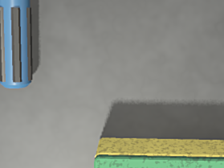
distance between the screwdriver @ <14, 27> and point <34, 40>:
0.03 metres
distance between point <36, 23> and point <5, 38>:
0.03 metres
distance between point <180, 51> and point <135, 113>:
0.06 metres
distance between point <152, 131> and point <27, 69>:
0.10 metres
